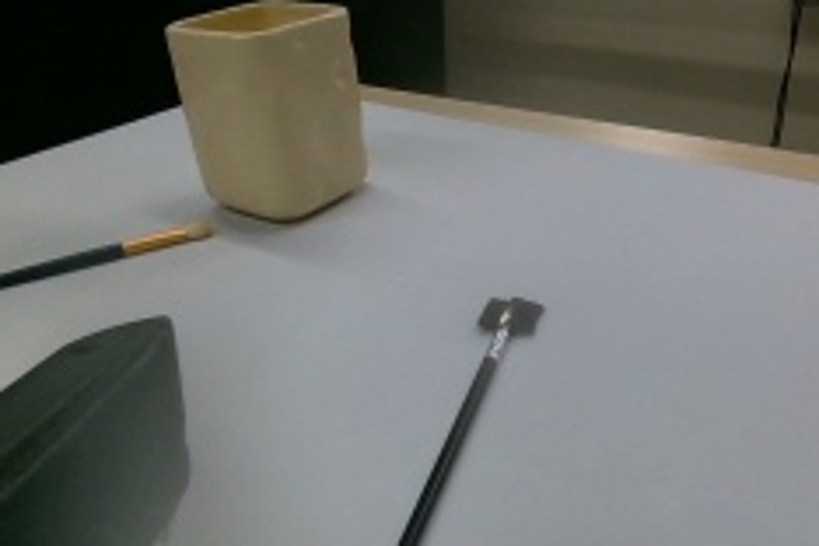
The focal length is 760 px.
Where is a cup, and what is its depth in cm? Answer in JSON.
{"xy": [260, 54], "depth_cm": 39.4}
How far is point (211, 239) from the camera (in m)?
0.435
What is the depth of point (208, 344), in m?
0.342
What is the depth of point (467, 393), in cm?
30.0
